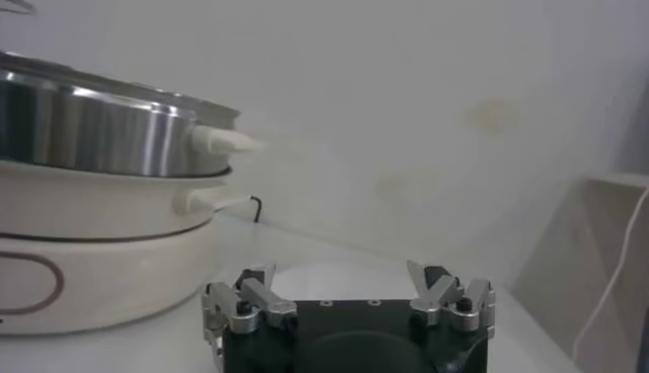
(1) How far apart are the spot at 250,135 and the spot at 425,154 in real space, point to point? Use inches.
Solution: About 14.0 inches, straight-line.
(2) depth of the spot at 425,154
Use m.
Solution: The spot at 425,154 sits about 0.659 meters away.
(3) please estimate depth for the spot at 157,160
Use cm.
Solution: The spot at 157,160 sits about 28.9 centimeters away.
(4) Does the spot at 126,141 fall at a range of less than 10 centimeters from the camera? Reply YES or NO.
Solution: NO
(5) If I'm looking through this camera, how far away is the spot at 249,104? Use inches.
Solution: Approximately 27.0 inches.
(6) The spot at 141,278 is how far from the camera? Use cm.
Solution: 30.7 centimeters or so.
